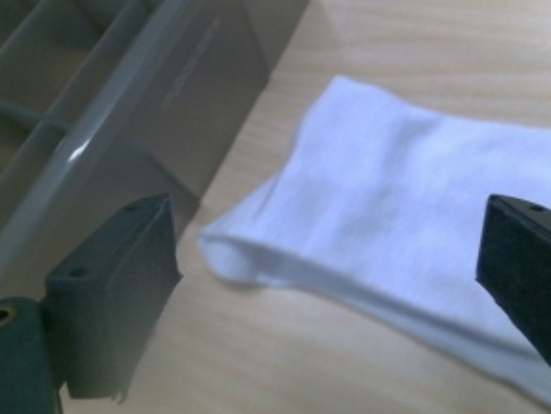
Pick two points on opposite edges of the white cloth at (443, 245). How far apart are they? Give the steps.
Physical size ≈ 8.9 cm
Edge pixels: (410, 331), (491, 124)
Size in pixels = √((491 − 410)² + (331 − 124)²) = 222 px
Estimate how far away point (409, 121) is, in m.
0.17
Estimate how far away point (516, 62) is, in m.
0.17
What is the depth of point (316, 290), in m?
0.16
